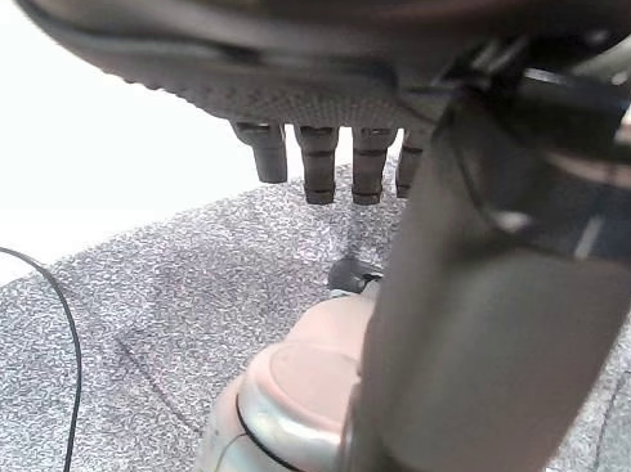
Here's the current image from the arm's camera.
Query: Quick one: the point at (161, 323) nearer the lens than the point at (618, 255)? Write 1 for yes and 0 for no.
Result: 0
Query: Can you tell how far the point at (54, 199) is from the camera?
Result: Around 540 mm.
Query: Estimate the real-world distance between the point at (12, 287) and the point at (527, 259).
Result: About 647 mm apart.
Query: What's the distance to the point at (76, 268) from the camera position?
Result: About 538 mm from the camera.
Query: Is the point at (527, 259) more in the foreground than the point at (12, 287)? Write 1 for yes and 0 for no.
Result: 1
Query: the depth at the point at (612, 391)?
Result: It's roughly 491 mm from the lens.
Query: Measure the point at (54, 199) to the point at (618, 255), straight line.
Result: About 625 mm, straight-line.
